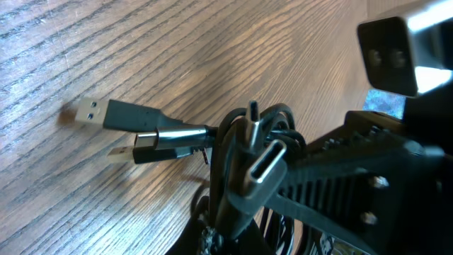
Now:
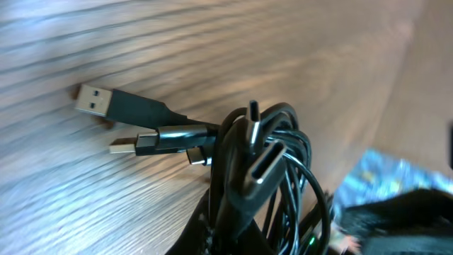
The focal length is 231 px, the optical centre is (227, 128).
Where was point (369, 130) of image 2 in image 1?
[360, 71]
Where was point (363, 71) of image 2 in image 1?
[324, 19]
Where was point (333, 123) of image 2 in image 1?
[313, 79]
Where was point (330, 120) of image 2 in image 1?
[309, 78]
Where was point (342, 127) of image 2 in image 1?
[326, 80]
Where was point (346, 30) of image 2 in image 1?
out of view
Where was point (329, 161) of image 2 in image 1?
[328, 116]
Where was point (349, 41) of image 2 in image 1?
out of view
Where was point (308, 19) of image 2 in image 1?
out of view
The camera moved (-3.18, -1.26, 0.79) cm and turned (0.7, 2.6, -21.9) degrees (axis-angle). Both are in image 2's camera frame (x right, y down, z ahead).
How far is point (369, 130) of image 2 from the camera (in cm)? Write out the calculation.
Same point in image 1: (360, 71)
Lens distortion: small
With the camera's turn undone = (360, 71) rotated by (-0.7, -2.6, 21.9) degrees = (357, 126)
Disparity in x = 357 - 369 = -12 px
Pixels from centre = 357 - 227 = 130 px
Depth = (focal length · move right - pixels from centre · move ahead) / disparity = (231 · (-3.18) - 130 · 0.79) / (-12) = (-734.58 - 102.7) / (-12) = -837.28 / (-12) = 69.8 cm
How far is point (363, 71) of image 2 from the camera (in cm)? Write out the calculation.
Same point in image 1: (324, 19)
Lens distortion: small
With the camera's turn undone = (324, 19) rotated by (-0.7, -2.6, 21.9) degrees = (344, 65)
Disparity in x = 344 - 363 = -19 px
Pixels from centre = 344 - 227 = 117 px
Depth = (focal length · move right - pixels from centre · move ahead) / disparity = (231 · (-3.18) - 117 · 0.79) / (-19) = (-734.58 - 92.43) / (-19) = -827.01 / (-19) = 43.5 cm
